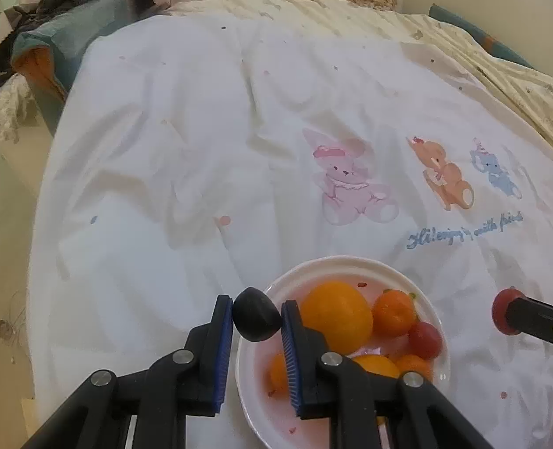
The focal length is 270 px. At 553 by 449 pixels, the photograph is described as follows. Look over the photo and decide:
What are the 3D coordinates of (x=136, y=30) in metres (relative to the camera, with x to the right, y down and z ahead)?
(-0.263, -0.389, 0.377)

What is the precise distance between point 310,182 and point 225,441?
268mm

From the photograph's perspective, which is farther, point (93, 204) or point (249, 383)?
point (93, 204)

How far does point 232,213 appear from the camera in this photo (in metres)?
0.266

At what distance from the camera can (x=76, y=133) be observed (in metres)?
0.247

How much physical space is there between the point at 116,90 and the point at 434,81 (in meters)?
0.691

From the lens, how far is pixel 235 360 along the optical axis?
180 mm

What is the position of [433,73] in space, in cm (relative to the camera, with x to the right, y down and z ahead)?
(44.1, -42.3, 57.4)

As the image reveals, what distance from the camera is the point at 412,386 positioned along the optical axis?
6.0 cm

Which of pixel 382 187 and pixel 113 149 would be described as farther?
pixel 382 187

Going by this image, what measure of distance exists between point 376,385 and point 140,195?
0.267 meters

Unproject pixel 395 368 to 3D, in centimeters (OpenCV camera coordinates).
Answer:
(9.2, 10.6, 17.0)

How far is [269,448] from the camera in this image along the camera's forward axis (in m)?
0.139

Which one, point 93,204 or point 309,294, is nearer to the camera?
point 309,294

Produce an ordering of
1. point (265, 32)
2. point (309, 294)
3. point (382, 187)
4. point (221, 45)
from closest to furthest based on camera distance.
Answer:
1. point (309, 294)
2. point (382, 187)
3. point (221, 45)
4. point (265, 32)

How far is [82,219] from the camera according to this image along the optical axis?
0.227 meters

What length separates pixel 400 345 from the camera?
0.717ft

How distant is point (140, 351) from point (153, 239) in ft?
0.351

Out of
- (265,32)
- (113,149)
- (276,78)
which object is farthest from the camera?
(265,32)

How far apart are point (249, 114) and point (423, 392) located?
1.206 ft

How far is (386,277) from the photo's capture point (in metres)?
0.248

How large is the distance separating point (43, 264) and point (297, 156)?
0.321 meters

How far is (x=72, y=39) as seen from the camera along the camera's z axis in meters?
0.223
